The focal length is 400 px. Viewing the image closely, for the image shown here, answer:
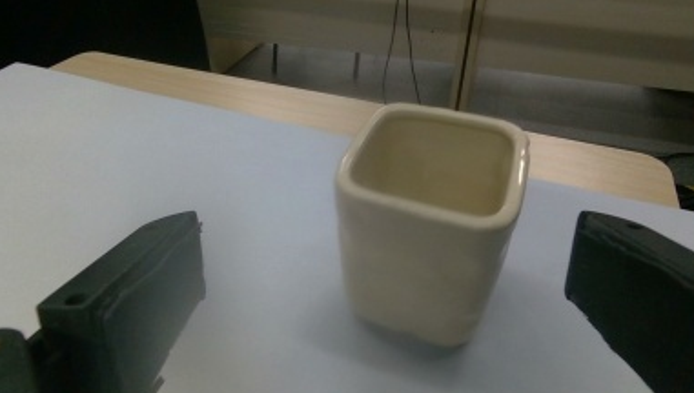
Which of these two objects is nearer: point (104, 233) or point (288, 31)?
point (104, 233)

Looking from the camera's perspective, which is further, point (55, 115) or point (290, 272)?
point (55, 115)

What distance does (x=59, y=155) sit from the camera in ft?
1.255

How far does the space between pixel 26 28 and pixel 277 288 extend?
89.1 cm

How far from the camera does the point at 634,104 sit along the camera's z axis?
5.098ft

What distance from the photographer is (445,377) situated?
8.45 inches

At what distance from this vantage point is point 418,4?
1.332 m

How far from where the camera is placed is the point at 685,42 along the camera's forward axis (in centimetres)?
115.4

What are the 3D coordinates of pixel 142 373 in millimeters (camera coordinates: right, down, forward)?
(-35, 31, 68)

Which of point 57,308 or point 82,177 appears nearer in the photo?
point 57,308

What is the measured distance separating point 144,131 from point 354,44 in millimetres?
1212

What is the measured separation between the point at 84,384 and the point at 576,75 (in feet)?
5.100

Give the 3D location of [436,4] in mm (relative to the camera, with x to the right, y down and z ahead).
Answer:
(298, -639, 1315)

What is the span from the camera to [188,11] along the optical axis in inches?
48.12

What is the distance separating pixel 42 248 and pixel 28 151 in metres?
0.151

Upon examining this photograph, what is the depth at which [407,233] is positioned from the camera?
0.170 metres

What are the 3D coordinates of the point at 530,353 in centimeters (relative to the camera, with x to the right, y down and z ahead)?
(10.4, 8.9, 22.2)

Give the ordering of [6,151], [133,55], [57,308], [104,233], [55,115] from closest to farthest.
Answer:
[57,308] < [104,233] < [6,151] < [55,115] < [133,55]

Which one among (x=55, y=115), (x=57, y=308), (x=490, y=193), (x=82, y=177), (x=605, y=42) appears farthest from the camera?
(x=605, y=42)

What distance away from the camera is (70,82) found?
0.496m

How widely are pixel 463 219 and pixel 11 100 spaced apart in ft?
1.817

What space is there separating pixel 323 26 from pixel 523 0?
68.7 centimetres

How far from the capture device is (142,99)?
0.456m
